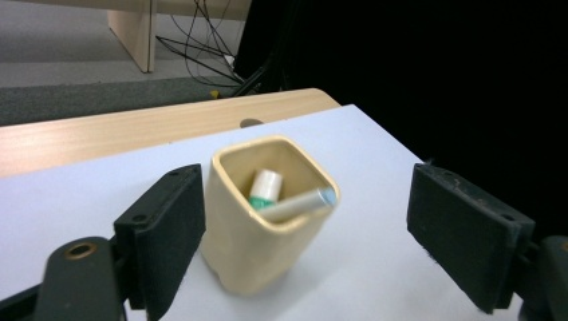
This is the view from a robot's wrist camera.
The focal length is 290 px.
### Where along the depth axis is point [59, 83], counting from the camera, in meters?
1.347

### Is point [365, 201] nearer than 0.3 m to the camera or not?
No

